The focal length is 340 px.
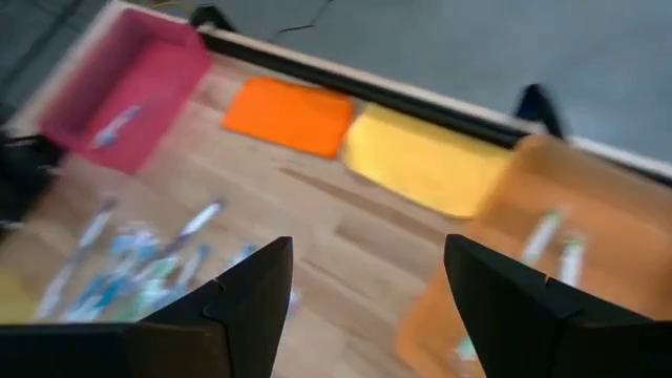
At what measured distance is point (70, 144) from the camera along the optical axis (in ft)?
1.726

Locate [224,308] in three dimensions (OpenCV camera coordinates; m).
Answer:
(-0.022, 0.022, 0.062)

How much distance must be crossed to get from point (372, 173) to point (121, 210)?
39.1 cm

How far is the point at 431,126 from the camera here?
43.4 centimetres

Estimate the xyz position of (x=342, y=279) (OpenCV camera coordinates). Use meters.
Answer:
(0.001, 0.107, 0.399)

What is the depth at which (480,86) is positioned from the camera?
1.338 m

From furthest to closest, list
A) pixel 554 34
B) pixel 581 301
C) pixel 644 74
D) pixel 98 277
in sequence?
pixel 554 34 → pixel 644 74 → pixel 98 277 → pixel 581 301

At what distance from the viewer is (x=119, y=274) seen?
18.79 inches

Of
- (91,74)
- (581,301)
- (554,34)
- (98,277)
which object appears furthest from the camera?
(554,34)

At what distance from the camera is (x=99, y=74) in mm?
589

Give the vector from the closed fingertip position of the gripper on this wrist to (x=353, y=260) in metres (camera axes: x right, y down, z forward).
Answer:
(0.003, 0.067, 0.295)

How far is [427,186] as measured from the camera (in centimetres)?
41.0

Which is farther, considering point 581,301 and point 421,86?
point 421,86

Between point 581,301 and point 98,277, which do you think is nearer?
point 581,301

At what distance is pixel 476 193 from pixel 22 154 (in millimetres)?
726

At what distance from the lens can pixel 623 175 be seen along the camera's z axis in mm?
309

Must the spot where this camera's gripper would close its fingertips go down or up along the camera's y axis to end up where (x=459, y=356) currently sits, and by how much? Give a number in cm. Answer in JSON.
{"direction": "down", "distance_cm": 14.8}

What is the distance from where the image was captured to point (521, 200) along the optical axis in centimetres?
37.8

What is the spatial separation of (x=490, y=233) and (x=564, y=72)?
121.2cm

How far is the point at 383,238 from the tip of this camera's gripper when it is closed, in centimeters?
30.0

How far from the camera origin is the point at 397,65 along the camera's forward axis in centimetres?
148.1

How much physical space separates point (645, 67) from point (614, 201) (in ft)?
4.098

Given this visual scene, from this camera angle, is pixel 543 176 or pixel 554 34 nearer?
pixel 543 176

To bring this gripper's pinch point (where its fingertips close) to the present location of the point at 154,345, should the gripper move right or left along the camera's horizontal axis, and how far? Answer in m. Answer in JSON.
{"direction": "left", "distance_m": 0.033}

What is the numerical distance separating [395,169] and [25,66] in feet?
9.598

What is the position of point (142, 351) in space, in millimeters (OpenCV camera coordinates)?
(-22, 18, 37)

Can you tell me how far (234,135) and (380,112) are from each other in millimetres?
222
